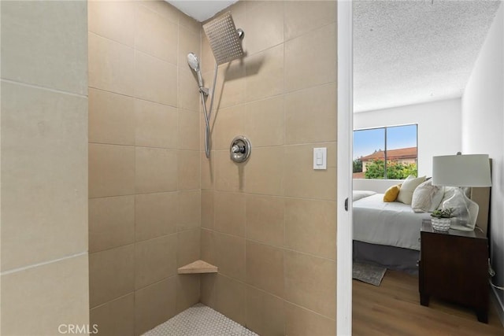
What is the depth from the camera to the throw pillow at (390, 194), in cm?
341.8
